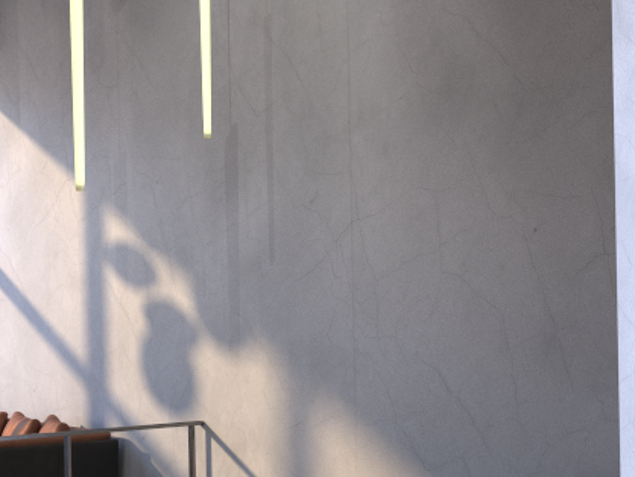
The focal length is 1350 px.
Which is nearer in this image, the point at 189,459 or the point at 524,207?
the point at 524,207

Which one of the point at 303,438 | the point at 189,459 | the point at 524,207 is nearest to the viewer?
the point at 524,207

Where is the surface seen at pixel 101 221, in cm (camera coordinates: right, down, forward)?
(-137, -11, 853)

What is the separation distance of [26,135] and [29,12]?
33.2 inches

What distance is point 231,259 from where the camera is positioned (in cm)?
732

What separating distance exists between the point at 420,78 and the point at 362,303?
1098 mm

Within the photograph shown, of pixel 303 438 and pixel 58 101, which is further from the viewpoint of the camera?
pixel 58 101

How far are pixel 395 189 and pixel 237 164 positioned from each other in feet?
4.38

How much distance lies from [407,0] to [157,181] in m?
2.37

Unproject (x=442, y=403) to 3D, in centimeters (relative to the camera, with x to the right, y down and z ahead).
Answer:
(55, 73, 593)

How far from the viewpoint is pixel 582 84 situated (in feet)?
17.5

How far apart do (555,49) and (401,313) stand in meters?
1.43

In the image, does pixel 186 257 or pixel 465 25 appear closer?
pixel 465 25

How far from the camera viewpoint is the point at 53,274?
29.7 feet

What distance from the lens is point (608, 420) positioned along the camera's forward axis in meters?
5.17

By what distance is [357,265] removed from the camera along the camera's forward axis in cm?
643

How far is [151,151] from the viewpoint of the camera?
8025 millimetres

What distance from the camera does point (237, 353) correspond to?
726 centimetres

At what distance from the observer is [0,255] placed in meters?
9.77

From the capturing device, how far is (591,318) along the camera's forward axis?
525 cm

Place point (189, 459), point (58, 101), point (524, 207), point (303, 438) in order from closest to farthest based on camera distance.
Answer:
point (524, 207) → point (303, 438) → point (189, 459) → point (58, 101)

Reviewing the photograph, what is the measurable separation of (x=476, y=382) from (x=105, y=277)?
3.40 metres

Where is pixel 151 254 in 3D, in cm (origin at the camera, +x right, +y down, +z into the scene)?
(-99, 10, 802)
